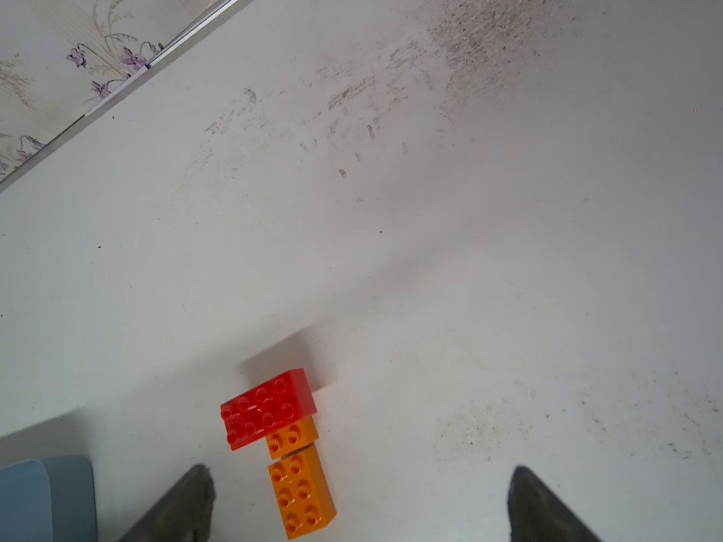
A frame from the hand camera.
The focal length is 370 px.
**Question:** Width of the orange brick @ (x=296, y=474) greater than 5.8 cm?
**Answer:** No.

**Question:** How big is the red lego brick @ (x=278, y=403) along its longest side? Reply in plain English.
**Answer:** It measures roughly 7 cm.

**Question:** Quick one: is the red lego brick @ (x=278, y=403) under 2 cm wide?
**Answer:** No.

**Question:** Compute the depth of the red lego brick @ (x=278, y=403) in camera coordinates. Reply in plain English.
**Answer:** The depth is 25 cm.

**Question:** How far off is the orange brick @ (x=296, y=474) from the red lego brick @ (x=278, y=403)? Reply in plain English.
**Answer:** Close to 5 cm.

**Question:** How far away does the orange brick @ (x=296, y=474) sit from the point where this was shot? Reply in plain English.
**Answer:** Its depth is about 26 cm.

